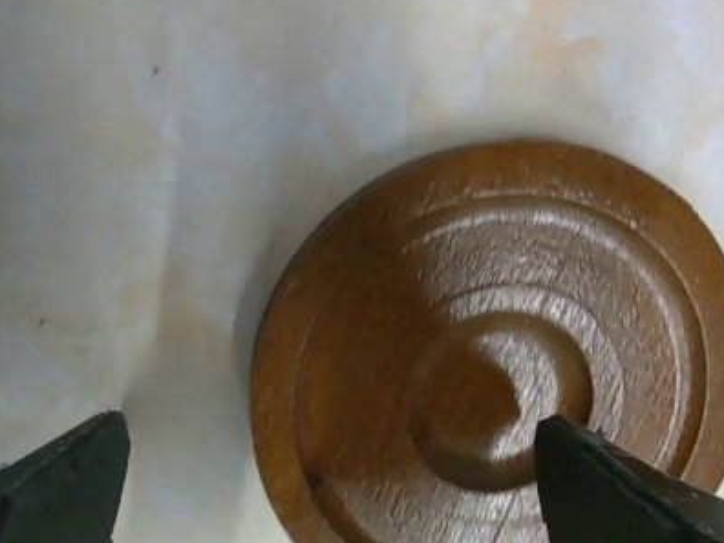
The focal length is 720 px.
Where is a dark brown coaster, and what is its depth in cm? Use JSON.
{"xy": [498, 287], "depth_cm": 14.9}
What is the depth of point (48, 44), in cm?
13.6
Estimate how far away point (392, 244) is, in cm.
14.3
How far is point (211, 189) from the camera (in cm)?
14.5
